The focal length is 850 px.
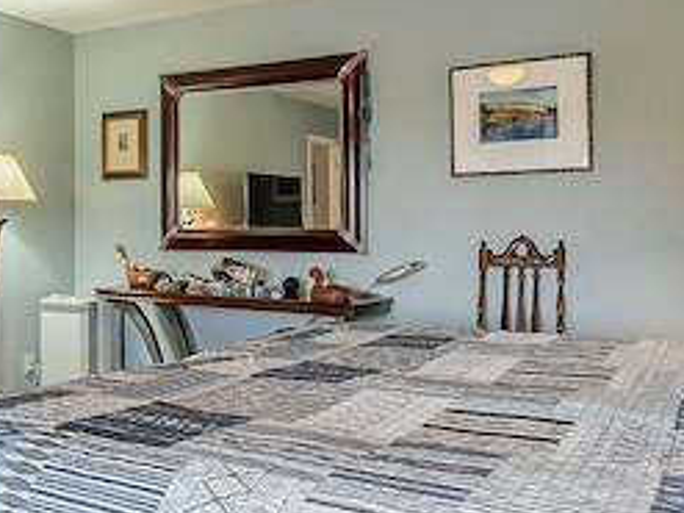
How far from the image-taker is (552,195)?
4135 millimetres

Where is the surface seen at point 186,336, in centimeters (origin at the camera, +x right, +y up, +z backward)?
(-93, -47, -491)

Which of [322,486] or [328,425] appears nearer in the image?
[322,486]

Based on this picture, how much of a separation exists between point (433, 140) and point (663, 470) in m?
3.15

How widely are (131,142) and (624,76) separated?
2766 millimetres

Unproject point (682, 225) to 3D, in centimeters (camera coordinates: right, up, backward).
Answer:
(141, 14, -390)

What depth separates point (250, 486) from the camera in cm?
116

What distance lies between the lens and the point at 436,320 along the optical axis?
4.35m

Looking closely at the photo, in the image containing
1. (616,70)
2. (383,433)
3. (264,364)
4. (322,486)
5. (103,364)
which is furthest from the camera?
(103,364)

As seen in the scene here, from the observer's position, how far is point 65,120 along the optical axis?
5.18 m

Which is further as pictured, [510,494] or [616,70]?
[616,70]

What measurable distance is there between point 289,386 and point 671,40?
2.73 metres

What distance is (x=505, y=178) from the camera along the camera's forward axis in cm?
421

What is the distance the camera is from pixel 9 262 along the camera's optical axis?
476 centimetres

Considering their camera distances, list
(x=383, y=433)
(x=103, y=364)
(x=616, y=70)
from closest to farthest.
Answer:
(x=383, y=433) < (x=616, y=70) < (x=103, y=364)

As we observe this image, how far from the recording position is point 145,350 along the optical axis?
509 centimetres

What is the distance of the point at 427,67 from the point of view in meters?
4.33

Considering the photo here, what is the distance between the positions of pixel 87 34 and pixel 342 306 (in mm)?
2543

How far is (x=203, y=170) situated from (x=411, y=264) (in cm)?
138

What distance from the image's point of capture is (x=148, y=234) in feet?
16.7

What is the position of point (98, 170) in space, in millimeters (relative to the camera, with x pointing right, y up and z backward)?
(-1568, 550, -5214)

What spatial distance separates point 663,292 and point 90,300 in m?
2.98

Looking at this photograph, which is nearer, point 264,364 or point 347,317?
point 264,364
